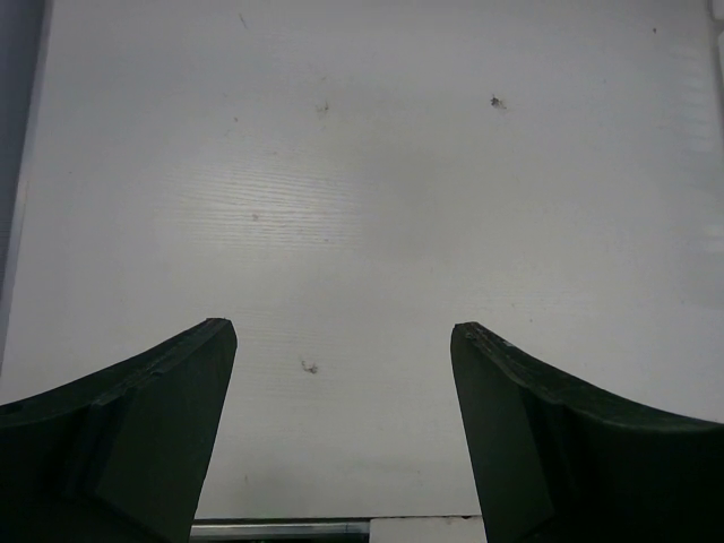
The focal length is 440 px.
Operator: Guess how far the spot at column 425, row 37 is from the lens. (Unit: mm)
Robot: 497 millimetres.
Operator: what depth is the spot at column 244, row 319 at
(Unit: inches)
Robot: 17.0 inches.
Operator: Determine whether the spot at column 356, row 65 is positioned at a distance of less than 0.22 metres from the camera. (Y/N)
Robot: N.
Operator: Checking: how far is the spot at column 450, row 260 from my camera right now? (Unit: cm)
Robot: 46.2 centimetres.
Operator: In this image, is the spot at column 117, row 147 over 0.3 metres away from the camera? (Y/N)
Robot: Y.
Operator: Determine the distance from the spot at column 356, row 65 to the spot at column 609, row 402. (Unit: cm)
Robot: 48.2 centimetres.
